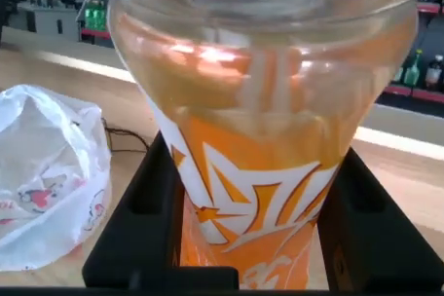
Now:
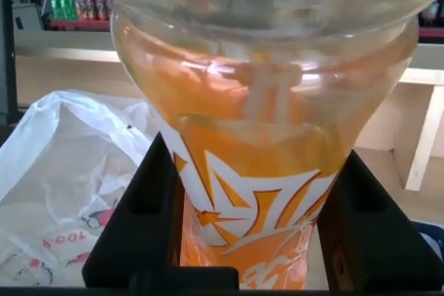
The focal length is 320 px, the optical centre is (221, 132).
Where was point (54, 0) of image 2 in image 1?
[88, 10]
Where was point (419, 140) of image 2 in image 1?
hidden
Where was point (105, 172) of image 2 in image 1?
[57, 161]
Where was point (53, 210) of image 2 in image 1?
out of view
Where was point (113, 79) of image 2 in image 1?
[92, 85]
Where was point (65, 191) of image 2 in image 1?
[15, 169]
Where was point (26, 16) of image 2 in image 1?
[67, 20]
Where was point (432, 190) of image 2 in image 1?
hidden
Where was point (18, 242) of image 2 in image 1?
out of view
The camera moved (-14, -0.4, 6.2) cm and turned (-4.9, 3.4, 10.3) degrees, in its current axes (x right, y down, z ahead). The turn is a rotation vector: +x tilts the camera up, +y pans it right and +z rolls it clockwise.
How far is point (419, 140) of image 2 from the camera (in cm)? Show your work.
Same point in image 1: hidden, so can't triangulate
Depth by eye: about 40.3 cm
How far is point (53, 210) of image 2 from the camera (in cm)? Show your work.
Same point in image 1: out of view, so can't triangulate
Depth by eye: about 42.6 cm
